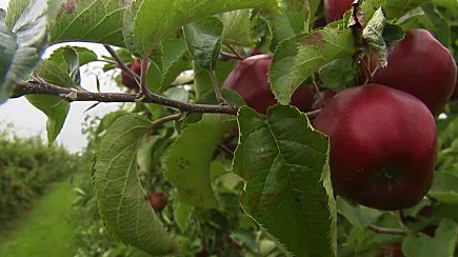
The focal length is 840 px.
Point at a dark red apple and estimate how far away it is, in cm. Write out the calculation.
Position in the image: (379, 145)
Edge pixels: (351, 87), (410, 205)
Apparent size = √((410 − 351)² + (205 − 87)²) = 132 px
Actual size ≈ 7.4 cm
Depth = focal length × actual size ÷ apparent size = 840 × 7.4 ÷ 132 = 47.1 cm
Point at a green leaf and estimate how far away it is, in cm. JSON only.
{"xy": [287, 181], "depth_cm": 44.2}
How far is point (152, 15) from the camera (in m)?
0.435
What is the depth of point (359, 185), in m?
0.474
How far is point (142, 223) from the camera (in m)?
0.510
